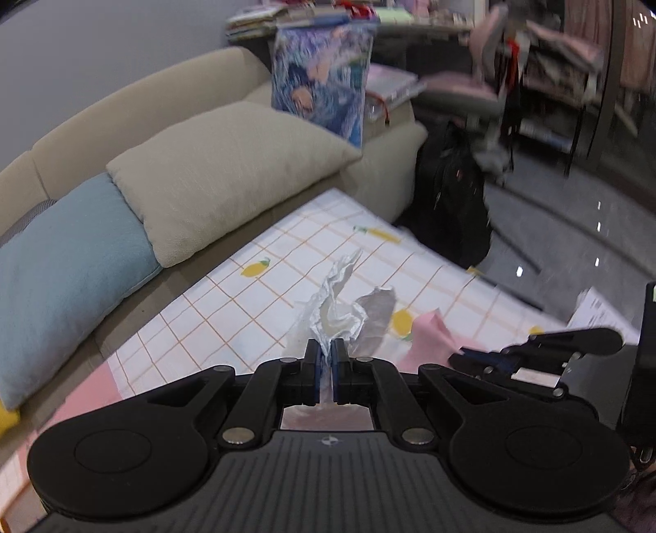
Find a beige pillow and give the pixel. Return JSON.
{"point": [230, 171]}
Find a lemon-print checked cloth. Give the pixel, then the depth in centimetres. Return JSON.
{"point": [254, 304], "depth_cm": 41.1}
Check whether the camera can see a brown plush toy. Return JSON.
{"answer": false}
